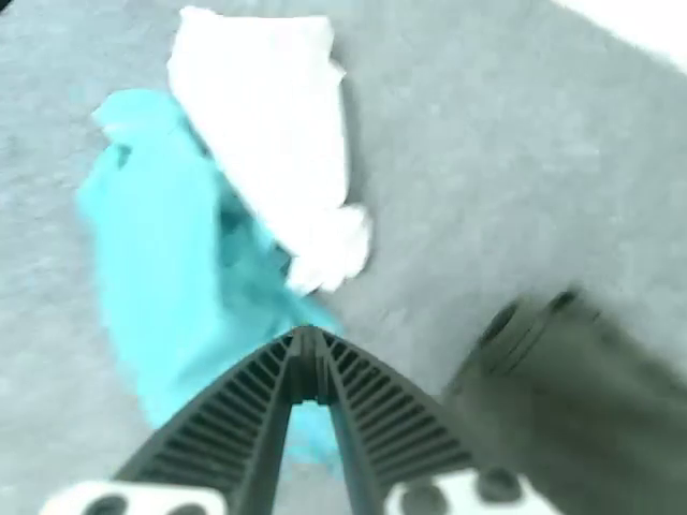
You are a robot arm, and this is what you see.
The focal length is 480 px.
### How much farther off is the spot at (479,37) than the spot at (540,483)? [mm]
98

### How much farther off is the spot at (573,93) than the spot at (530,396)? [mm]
80

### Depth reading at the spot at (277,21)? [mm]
328

